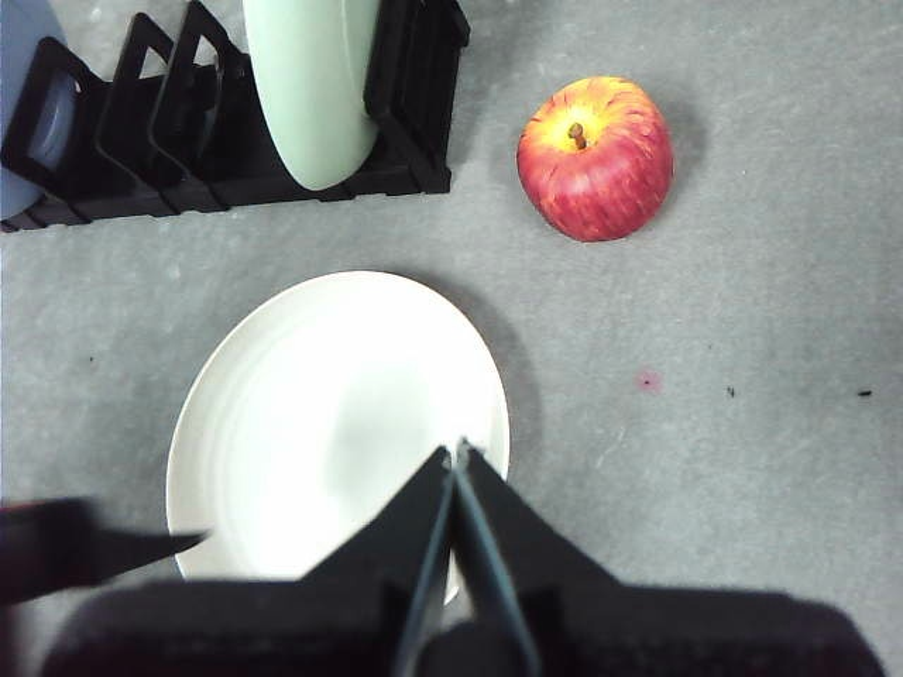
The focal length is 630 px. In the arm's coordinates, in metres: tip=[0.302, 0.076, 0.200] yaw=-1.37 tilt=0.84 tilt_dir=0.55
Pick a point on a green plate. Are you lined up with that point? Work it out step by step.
Green plate: at (309, 85)
Where the gripper would land, going straight down: (602, 542)
Offset right in the image ≈ -0.087 m
Offset up in the image ≈ 0.175 m
Image right, in the arm's axes = (cos(yaw), sin(yaw)) = (cos(-1.37), sin(-1.37)) = (0.199, -0.980)
Image up, in the arm's axes = (-sin(yaw), cos(yaw)) = (0.980, 0.199)
Move = offset right · image right + offset up · image up = -0.087 · (0.199, -0.980) + 0.175 · (0.980, 0.199) = (0.154, 0.120) m
New position = tip + move = (0.302, 0.076) + (0.154, 0.120) = (0.456, 0.196) m
Length of the move = √(0.154² + 0.120²) = 0.195 m
Lined up (within 0.02 m)? 0.195 ≥ 0.02, so no
